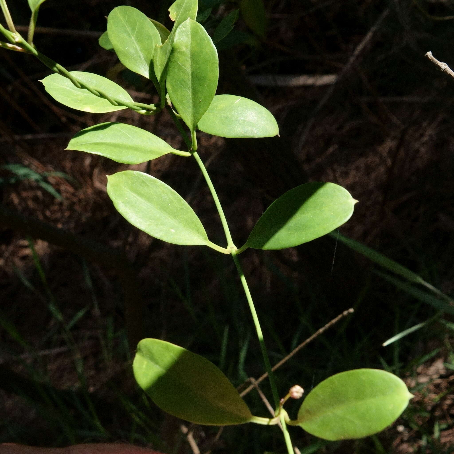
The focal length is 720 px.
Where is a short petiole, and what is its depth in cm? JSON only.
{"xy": [265, 421], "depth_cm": 32.0}
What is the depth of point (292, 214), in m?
0.33
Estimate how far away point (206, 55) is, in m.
0.31
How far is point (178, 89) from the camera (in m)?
0.32
